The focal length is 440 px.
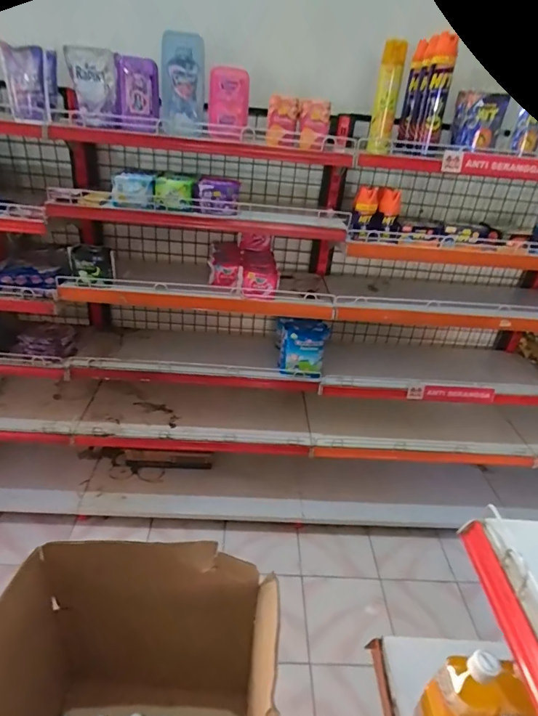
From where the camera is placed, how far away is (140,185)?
3.998ft

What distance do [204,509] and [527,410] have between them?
1587 millimetres

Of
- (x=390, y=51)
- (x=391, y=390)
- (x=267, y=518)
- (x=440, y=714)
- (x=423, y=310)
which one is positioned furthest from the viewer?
(x=267, y=518)

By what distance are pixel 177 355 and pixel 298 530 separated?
2.884 feet

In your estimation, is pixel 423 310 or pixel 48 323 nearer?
pixel 423 310

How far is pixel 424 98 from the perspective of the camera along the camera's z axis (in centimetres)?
127.0

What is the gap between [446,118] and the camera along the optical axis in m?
1.31

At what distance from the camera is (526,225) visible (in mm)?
1632

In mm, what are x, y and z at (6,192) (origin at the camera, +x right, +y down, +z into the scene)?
(-896, -566, 1511)

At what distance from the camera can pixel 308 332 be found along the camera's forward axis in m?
1.57

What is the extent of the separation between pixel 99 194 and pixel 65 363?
0.59 metres

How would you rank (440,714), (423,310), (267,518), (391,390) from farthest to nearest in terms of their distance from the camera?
(267,518)
(391,390)
(423,310)
(440,714)

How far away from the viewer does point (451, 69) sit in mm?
1197

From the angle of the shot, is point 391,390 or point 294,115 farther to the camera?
point 391,390

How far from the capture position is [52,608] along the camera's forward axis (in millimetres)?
792

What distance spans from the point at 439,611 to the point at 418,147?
1529mm

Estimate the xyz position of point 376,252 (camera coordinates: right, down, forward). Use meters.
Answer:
(0.338, -0.333, 1.396)

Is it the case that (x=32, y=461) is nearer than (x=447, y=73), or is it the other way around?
(x=447, y=73)

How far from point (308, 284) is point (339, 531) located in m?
1.04

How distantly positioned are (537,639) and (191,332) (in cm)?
157.3

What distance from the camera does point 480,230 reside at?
137.3cm

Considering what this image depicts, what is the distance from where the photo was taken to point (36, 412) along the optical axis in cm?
170.3

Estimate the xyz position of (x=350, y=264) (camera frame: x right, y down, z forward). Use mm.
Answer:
(311, -359, 1704)
